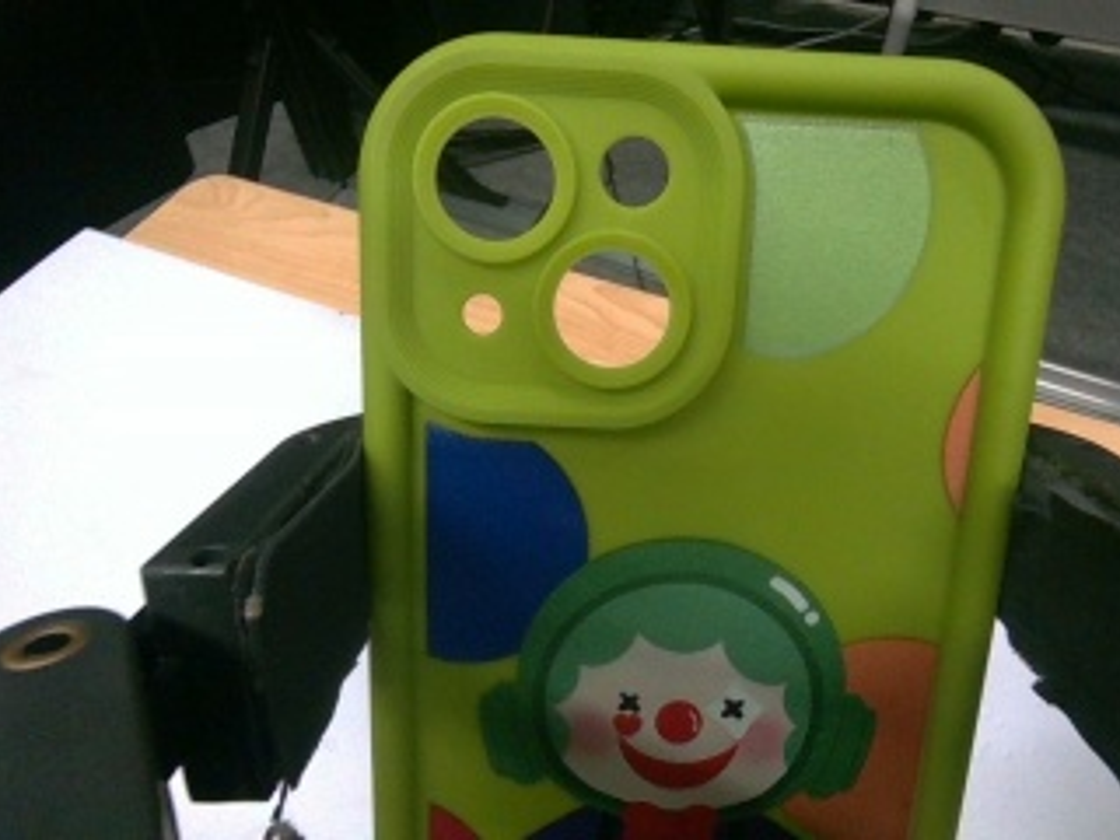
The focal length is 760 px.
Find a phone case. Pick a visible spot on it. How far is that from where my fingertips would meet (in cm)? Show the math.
Where the fingertips would meet: pixel (660, 476), depth ≈ 11.2 cm
Phone case: pixel (691, 463), depth ≈ 8.0 cm
Ahead = object depth − fingertip depth = 8.0 − 11.2 = -3.2 cm
Right of the fingertips ≈ 0.1 cm
Down from the fingertips ≈ -0.4 cm
Distance = √(ahead² + right² + down²) = √((-3.2)² + 0.1² + (-0.4)²) = 3.2 cm
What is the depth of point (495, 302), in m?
0.077
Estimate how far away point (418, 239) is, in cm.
7.7
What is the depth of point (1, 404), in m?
0.396
